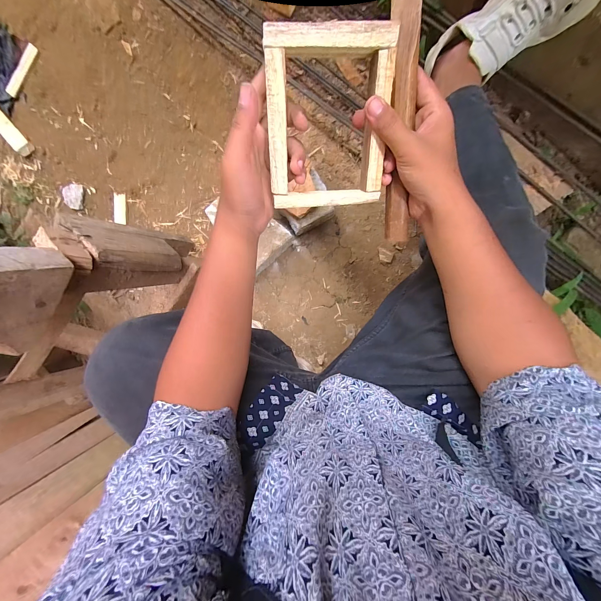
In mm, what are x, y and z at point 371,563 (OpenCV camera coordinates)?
(50, 186, 181)

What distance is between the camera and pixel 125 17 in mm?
715

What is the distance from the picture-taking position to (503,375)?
27.6 centimetres

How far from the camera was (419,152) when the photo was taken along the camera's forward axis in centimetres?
25.2

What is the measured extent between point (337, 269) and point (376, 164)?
406 millimetres

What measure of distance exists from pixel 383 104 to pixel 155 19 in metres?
0.892

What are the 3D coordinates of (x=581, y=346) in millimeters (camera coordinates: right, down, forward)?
(542, 88, 490)

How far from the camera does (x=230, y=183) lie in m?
0.243

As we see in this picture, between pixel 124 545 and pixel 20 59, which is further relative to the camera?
pixel 20 59

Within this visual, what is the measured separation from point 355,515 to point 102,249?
0.479 m

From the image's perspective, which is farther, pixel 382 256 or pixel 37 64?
pixel 37 64

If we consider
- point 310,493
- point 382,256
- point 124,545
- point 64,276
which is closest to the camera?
point 124,545

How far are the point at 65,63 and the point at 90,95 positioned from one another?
0.116 m

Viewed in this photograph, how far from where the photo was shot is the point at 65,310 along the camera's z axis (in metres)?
0.460

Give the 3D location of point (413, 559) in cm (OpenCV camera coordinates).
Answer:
(7.7, 17.5, 17.2)

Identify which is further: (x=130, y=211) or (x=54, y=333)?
(x=130, y=211)

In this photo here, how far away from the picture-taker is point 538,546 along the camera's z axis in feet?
0.514

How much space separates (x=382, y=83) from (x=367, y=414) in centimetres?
36.0

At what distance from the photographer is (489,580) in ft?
0.526

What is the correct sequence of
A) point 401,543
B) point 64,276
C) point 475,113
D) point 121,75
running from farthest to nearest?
point 121,75 → point 475,113 → point 64,276 → point 401,543

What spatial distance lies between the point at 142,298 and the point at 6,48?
0.830 metres

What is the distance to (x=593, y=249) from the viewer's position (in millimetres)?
574

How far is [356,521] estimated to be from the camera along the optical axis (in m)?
0.206
